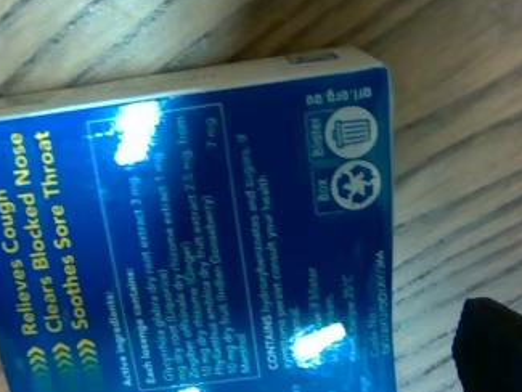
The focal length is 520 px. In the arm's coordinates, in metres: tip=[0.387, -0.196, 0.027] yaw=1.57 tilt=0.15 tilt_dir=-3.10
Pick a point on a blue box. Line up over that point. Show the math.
Blue box: at (171, 196)
Where the gripper would land: (200, 317)
Error right in the image ≈ -0.005 m
Error up in the image ≈ 0.024 m
Image right, in the arm's axes = (cos(yaw), sin(yaw)) = (cos(1.57), sin(1.57)) = (0.001, 1.000)
Image up, in the arm's axes = (-sin(yaw), cos(yaw)) = (-1.000, 0.001)
Move = error right × image right + error up × image up = -0.005 × (0.001, 1.000) + 0.024 × (-1.000, 0.001) = (-0.024, -0.005) m
New position = tip + move = (0.387, -0.196) + (-0.024, -0.005) = (0.363, -0.201) m
Distance to move = √((-0.024)² + (-0.005)²) = 0.025 m
Lined up already (within 0.02 m)? 0.025 ≥ 0.02, so no
